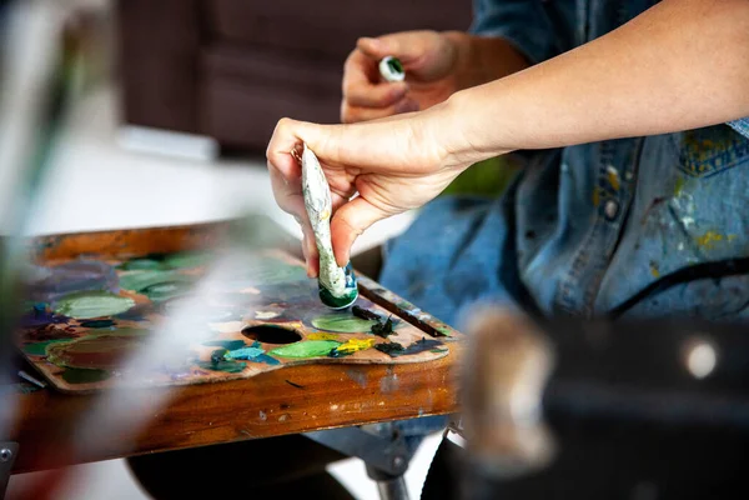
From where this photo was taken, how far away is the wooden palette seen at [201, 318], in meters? 1.209
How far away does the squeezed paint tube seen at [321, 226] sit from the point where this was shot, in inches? 46.7
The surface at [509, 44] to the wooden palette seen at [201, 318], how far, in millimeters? 489
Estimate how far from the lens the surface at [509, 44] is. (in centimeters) 154.0
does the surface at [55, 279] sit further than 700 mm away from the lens yes
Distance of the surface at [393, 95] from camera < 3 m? yes
